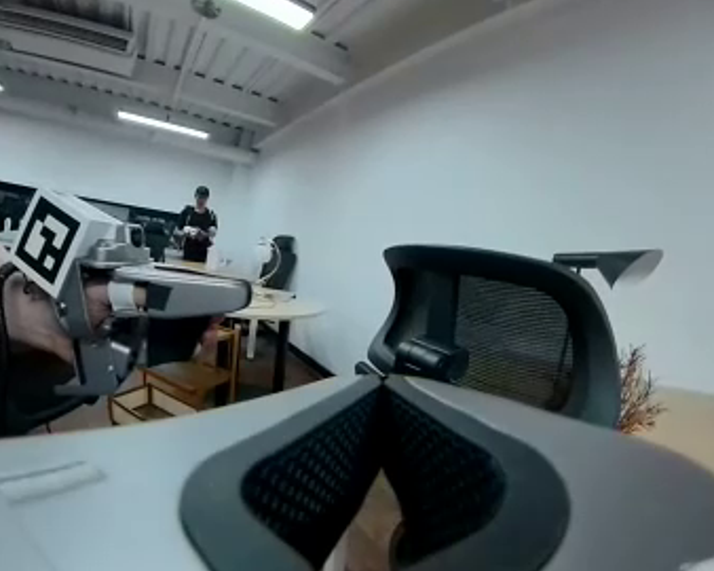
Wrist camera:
Roughly how far is the surface at (630, 347) from the surface at (537, 227) in the actual scene in cm? Answer: 67.5cm
Estimate how far from the lens the chair near (508, 311) is. Use cm. If it isn't there, say "can't see it". Answer: 30.5cm
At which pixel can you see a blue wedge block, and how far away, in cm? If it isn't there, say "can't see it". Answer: can't see it
